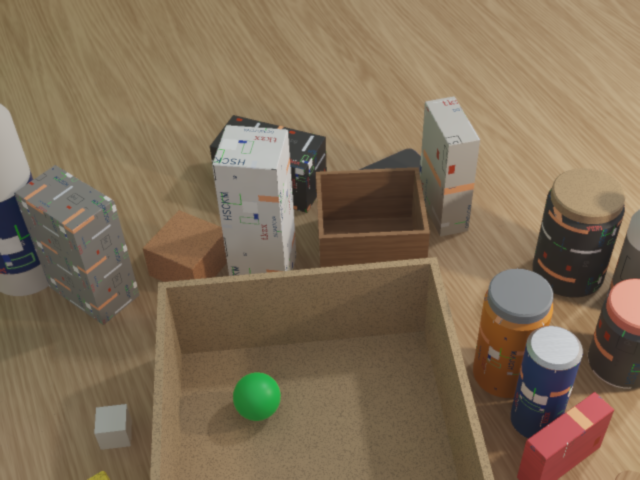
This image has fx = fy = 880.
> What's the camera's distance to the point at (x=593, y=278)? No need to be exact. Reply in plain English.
Close to 104 cm.
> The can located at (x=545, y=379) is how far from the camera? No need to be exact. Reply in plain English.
The depth is 85 cm.
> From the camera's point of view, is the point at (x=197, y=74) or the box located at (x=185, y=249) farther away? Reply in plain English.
The point at (x=197, y=74) is the farther one.
